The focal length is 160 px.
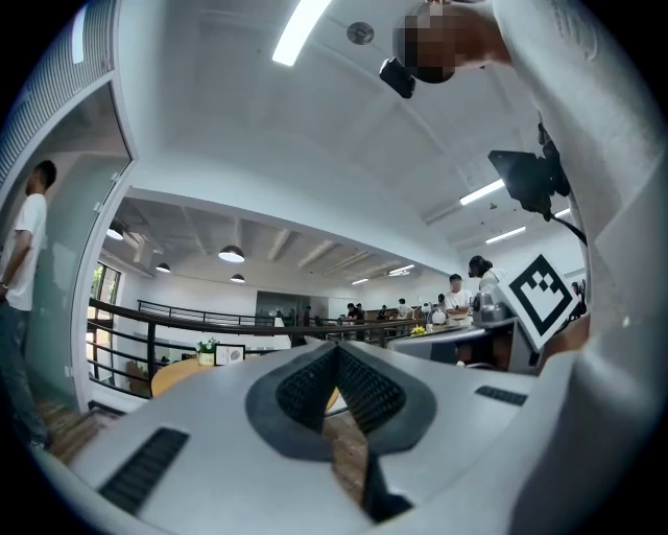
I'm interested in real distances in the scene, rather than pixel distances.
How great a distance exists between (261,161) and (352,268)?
5.004m

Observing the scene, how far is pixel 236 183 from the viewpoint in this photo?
4.765 feet

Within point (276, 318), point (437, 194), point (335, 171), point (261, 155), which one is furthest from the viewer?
point (276, 318)

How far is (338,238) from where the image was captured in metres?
2.053

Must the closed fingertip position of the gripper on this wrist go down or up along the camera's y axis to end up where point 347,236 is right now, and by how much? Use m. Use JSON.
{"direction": "up", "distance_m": 0.441}

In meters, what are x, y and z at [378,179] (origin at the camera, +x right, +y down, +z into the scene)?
(0.888, -1.728, 2.828)

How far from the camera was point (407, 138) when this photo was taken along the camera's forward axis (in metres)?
1.992

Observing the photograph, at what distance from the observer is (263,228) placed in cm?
429.6

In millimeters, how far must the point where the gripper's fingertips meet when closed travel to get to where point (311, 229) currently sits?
1797

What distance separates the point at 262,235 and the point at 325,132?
353.6 centimetres

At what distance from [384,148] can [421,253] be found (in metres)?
2.156

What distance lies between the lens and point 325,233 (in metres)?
1.917

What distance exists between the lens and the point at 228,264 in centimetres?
530.3

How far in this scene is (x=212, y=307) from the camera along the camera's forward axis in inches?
185.89

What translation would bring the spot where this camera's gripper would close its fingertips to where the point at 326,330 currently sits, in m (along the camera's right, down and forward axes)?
(-0.087, 0.640, 1.508)

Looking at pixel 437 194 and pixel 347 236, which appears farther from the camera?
pixel 437 194

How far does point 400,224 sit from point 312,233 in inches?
76.77

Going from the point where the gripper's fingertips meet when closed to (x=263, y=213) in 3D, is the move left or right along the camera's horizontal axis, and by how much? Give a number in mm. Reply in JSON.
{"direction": "left", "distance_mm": 735}

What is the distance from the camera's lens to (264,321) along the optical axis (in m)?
5.599

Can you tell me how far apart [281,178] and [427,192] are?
3.017 metres

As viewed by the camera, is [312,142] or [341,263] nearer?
[312,142]

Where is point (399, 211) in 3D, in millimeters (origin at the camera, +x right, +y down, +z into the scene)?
(1381, -1152, 3074)

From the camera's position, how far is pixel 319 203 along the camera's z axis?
1976mm

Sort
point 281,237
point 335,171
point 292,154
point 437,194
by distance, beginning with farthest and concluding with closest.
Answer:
point 281,237 > point 437,194 > point 335,171 > point 292,154

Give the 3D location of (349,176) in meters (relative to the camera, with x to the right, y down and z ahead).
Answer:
(0.271, -1.571, 2.514)

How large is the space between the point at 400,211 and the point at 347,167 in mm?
1431

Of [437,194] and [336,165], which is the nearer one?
[336,165]
